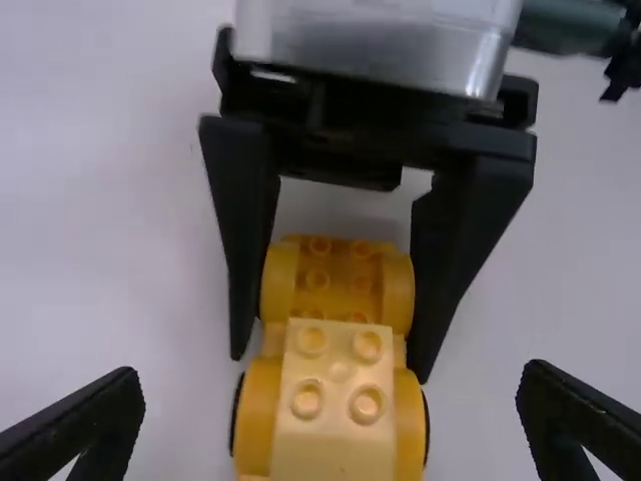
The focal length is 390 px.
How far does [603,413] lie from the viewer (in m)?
0.07

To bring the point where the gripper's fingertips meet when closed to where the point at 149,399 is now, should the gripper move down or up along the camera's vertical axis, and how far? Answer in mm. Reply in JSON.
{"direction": "down", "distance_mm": 22}

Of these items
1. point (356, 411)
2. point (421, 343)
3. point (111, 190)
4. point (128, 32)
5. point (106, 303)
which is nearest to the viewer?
point (356, 411)

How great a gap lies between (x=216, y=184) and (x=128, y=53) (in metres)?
0.21

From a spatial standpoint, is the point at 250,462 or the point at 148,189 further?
the point at 148,189

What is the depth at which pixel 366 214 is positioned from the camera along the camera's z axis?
20.0 cm

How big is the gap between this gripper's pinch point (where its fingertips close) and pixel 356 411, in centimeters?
1.9

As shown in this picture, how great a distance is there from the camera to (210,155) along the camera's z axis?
0.371 feet

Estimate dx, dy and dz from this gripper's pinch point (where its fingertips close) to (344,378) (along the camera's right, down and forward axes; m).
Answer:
(0.004, 0.005, 0.020)

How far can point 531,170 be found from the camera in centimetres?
11.5

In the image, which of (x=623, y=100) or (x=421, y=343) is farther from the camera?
(x=623, y=100)

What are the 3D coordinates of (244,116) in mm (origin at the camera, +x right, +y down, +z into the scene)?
(-25, -38, 116)

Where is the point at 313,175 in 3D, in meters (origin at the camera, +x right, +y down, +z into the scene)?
(-0.006, -0.028, 0.159)

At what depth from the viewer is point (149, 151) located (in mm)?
213

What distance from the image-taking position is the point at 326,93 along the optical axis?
0.12m

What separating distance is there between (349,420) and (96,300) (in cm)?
11.8

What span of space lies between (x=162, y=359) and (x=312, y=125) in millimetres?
105

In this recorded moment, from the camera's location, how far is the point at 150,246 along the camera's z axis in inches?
7.04

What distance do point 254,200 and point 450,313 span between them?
2.96 inches

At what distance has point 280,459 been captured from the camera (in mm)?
106

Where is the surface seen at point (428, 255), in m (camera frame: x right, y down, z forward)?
(0.036, 0.004, 0.144)

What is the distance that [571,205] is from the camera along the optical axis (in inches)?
8.54

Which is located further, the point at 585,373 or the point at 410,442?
the point at 585,373

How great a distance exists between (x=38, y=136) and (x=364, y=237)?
0.19 m

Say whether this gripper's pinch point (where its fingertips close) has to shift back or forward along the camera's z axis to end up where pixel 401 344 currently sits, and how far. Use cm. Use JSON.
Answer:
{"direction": "forward", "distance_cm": 4.4}

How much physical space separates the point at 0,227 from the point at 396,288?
0.18 metres

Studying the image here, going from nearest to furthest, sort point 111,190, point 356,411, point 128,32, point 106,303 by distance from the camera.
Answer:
point 356,411 < point 106,303 < point 111,190 < point 128,32
